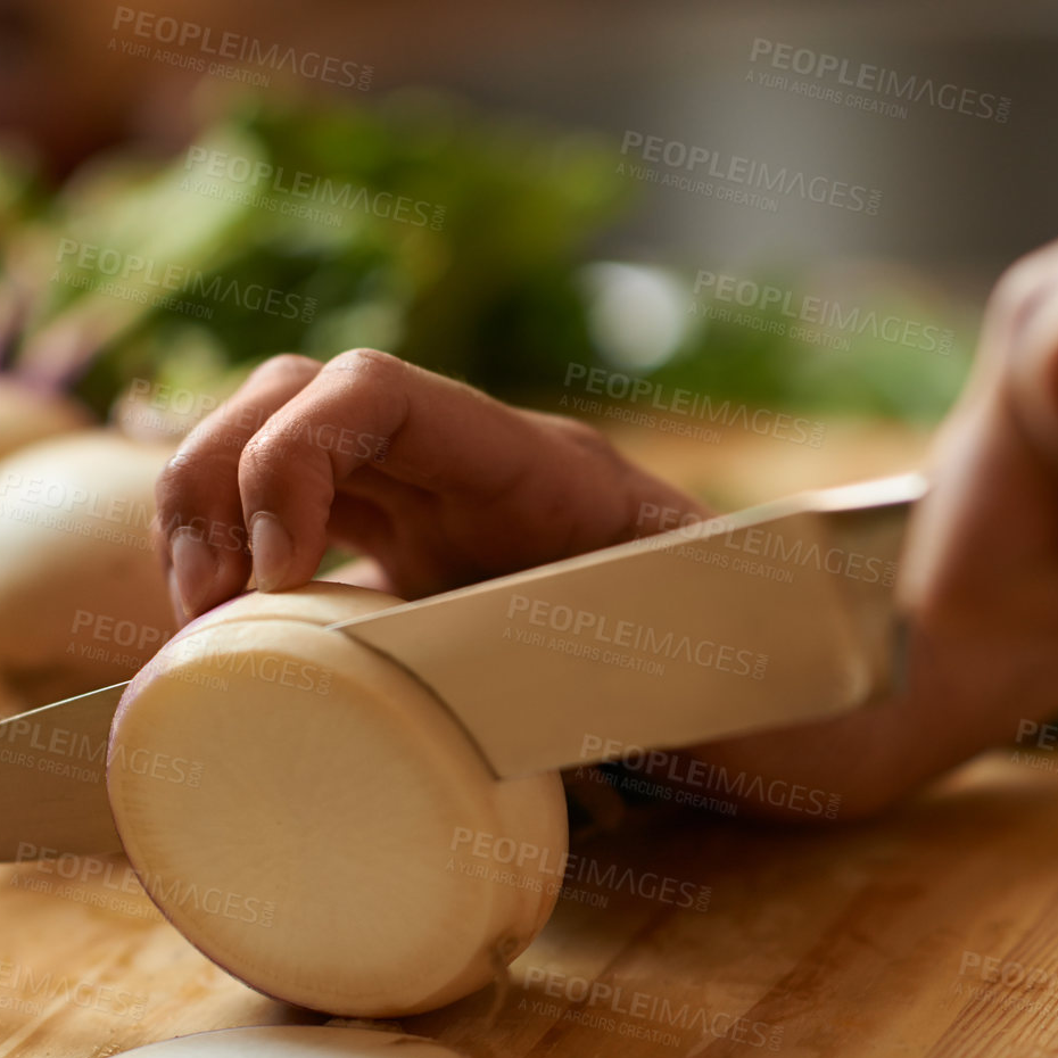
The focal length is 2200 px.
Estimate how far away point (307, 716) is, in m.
0.33
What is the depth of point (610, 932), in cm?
38.1
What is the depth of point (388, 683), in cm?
32.9
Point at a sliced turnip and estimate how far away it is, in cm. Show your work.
Location: (328, 812)
Edge pixels: (142, 670), (512, 958)
Size in pixels = √((512 - 142)² + (958 - 670)²) = 469 px
Physical size ≈ 7.2 cm
Distance from the camera = focal length × physical size / size in pixels = 2200 × 7.2 / 469 = 33.8 cm
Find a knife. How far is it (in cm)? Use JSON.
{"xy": [487, 662], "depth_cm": 33.0}
